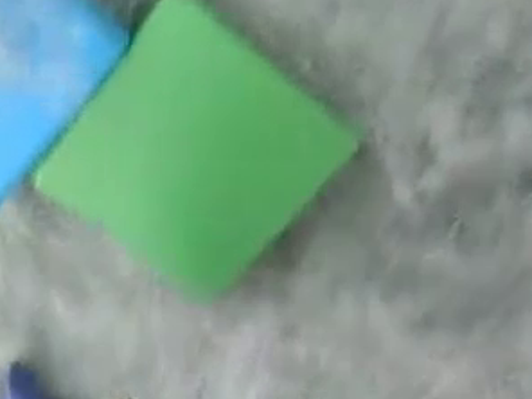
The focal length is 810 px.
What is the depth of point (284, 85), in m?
0.12
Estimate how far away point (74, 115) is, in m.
0.12
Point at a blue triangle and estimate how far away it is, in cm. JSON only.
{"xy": [65, 44], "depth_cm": 10.8}
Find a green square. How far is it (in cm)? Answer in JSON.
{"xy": [196, 151], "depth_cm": 12.0}
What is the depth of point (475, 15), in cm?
11.8
